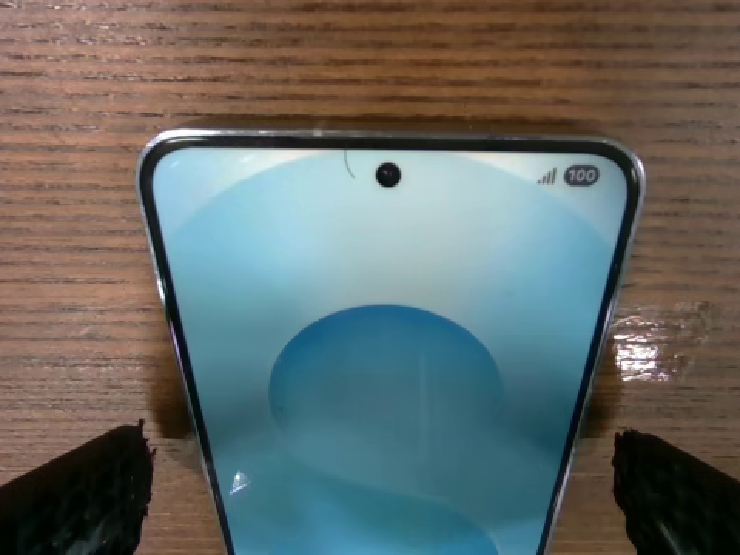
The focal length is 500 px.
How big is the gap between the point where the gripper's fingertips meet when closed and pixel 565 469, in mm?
36

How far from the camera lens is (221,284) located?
0.263ft

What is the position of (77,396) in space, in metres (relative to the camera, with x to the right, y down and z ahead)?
(-0.058, 0.024, 0.101)

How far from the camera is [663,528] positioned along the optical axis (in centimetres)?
8.1

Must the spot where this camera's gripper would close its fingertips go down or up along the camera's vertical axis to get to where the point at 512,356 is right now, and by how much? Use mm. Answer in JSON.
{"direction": "up", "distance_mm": 20}

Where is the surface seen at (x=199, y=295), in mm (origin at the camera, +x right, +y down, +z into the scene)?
(-27, 3, 82)

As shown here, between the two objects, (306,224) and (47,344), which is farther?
(47,344)

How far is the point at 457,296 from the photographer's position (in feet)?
0.26

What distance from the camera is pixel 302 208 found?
7.2 cm

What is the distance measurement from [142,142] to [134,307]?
1.19 inches

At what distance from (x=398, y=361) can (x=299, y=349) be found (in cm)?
1.7

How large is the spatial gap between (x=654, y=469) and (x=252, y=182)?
8.2 centimetres

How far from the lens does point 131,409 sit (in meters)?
0.10

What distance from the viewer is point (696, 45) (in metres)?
0.07

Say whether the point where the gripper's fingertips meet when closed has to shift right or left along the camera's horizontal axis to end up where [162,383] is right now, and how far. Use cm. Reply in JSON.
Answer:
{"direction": "left", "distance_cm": 4.4}

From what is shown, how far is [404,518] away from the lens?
10.2 centimetres

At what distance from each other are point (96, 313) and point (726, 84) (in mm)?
110

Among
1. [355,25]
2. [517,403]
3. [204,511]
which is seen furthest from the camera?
[204,511]

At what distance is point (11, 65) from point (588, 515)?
14.1cm

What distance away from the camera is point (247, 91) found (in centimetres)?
7.3

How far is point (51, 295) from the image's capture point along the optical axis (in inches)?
3.56

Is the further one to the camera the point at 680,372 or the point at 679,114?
the point at 680,372

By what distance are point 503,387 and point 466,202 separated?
36mm

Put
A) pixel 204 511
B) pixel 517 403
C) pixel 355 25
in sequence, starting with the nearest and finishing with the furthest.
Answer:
1. pixel 355 25
2. pixel 517 403
3. pixel 204 511

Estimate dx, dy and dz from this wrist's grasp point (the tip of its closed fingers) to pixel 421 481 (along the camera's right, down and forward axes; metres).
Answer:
(0.007, 0.006, 0.002)

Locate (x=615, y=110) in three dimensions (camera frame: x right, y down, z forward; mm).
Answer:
(37, -25, 73)
